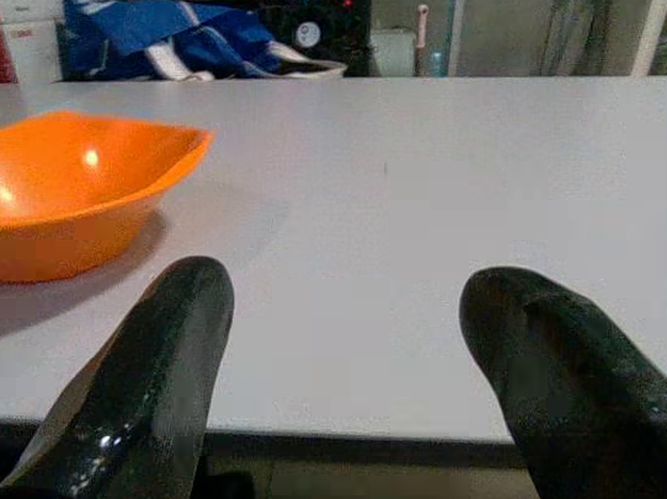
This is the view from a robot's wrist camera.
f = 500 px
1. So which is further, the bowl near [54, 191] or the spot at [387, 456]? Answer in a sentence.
Comparing the bowl near [54, 191] with the spot at [387, 456], the object at greater depth is the bowl near [54, 191].
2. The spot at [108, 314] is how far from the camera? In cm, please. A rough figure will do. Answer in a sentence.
The estimated depth of the spot at [108, 314] from the camera is 23 centimetres.
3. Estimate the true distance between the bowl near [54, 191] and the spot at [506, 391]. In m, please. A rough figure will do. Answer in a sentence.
The distance of the bowl near [54, 191] from the spot at [506, 391] is about 0.32 metres.
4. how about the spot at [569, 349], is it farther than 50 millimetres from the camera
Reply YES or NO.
YES
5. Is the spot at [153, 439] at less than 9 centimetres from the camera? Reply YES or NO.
YES
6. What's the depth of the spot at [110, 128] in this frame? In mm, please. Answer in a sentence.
The distance between the lens and the spot at [110, 128] is 328 millimetres.
